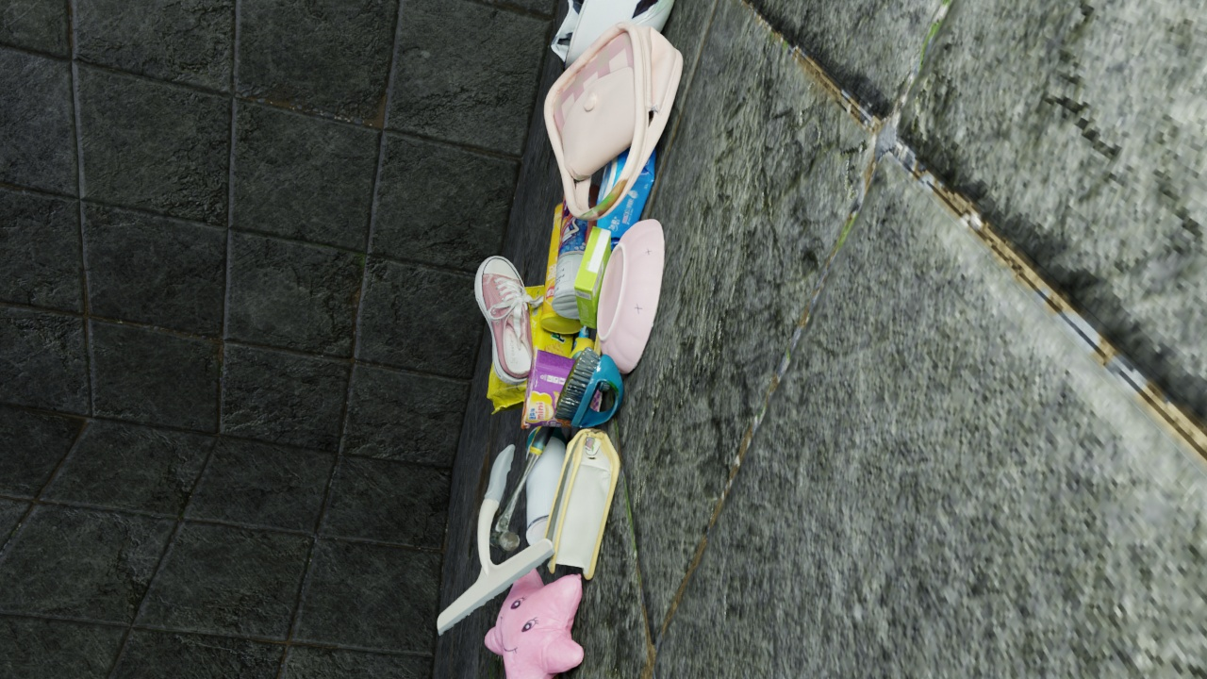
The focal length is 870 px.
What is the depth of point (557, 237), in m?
1.389
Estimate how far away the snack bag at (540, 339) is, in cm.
149.5
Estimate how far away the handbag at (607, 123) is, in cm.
106.5
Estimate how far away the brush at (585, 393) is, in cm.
105.5
